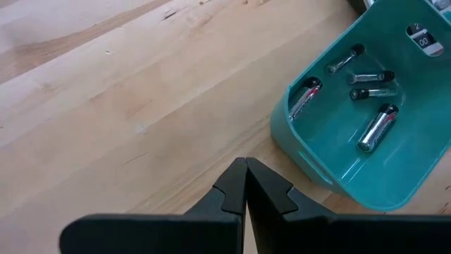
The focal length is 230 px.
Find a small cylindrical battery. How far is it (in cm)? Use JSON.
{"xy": [379, 124], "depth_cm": 20.7}
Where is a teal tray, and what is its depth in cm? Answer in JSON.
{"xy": [379, 177], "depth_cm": 18.4}
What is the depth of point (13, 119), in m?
0.17
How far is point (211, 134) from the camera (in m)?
0.19
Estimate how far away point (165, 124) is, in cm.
19.0
